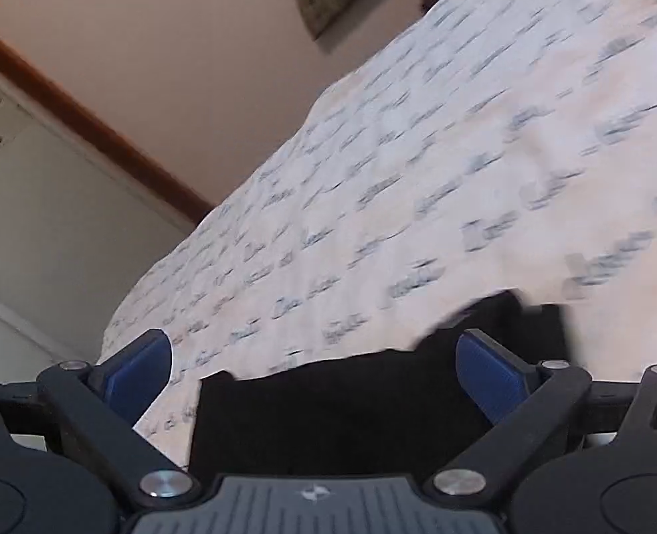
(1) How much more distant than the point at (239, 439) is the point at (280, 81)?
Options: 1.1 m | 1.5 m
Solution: 1.1 m
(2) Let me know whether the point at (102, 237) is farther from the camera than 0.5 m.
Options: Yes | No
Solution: Yes
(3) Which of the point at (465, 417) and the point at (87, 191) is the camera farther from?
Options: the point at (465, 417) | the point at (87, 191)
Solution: the point at (87, 191)
